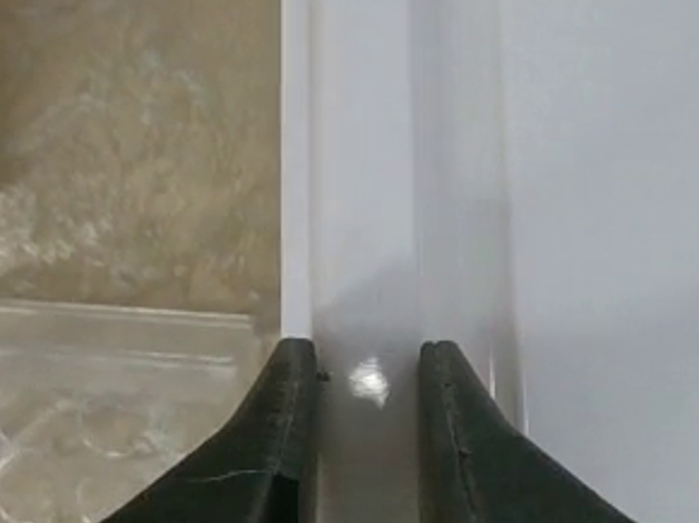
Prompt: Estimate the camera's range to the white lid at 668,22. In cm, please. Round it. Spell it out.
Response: Nineteen centimetres.

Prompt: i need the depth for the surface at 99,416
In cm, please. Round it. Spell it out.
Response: Twenty-seven centimetres.

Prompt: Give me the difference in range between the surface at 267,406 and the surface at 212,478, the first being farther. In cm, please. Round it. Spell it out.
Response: Two centimetres.

